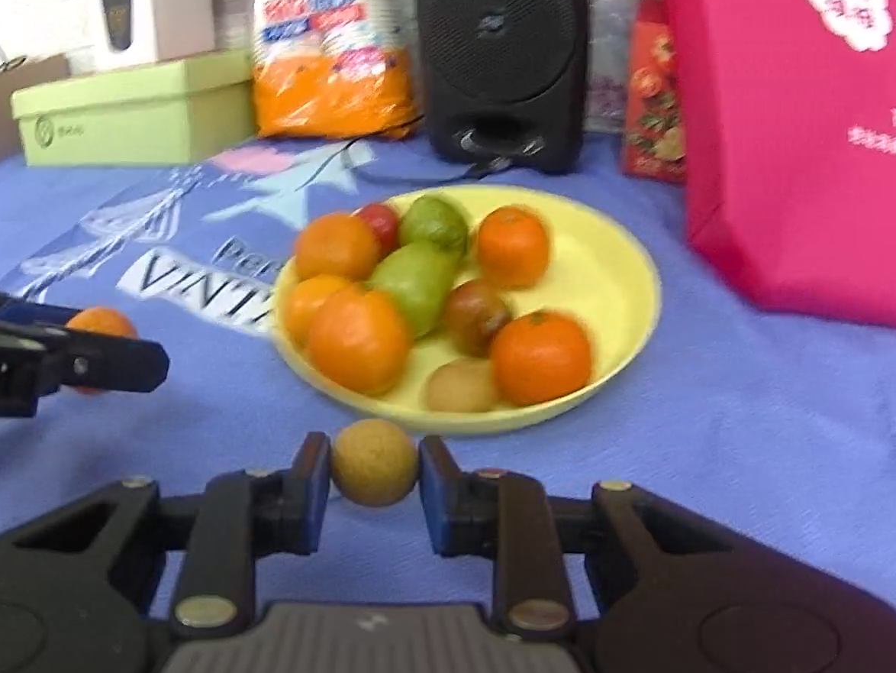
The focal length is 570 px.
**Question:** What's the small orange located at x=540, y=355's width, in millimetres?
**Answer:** 38

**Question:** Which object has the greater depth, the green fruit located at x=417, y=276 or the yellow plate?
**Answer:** yellow plate

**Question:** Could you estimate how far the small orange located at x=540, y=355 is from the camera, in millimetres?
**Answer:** 199

